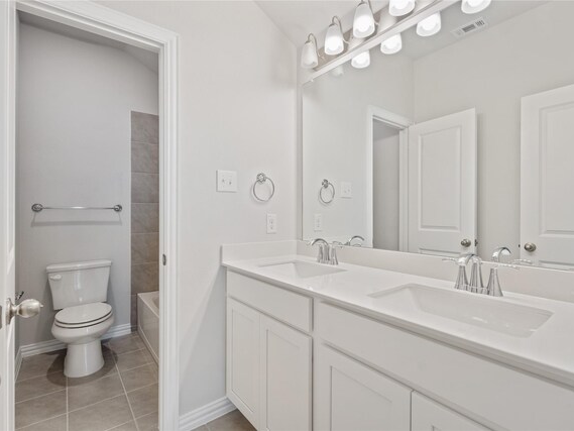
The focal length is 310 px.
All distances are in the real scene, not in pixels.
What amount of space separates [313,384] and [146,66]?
9.47 ft

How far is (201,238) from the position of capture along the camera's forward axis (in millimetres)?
1617

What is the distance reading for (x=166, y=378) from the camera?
153cm

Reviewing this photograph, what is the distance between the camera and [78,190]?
8.09 ft

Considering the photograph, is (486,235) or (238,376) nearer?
(486,235)

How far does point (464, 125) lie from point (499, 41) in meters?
0.30

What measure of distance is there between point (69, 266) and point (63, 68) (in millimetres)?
1516

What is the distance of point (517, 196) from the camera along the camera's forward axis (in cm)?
108

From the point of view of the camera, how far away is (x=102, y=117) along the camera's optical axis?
8.43 feet

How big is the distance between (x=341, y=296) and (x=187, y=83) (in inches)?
50.0

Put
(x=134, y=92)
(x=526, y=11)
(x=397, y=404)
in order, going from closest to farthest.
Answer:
1. (x=397, y=404)
2. (x=526, y=11)
3. (x=134, y=92)

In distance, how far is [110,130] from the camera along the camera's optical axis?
2.61 m

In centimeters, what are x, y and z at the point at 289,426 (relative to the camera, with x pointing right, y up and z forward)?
(1, -83, 123)

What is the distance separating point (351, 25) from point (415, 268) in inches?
51.2

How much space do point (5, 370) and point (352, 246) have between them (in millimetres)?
1427

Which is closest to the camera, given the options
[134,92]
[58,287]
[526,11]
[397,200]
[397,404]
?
[397,404]

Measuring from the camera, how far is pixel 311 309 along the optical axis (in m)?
1.14

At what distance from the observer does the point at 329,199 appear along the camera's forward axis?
1.87m

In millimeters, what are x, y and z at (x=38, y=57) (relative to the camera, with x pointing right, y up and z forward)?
(-1818, 1162, 2294)

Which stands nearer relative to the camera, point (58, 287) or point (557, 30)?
point (557, 30)

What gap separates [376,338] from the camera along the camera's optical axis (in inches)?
35.6

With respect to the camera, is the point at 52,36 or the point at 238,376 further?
the point at 52,36

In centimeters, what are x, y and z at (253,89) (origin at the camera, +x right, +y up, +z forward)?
(-19, 73, 180)
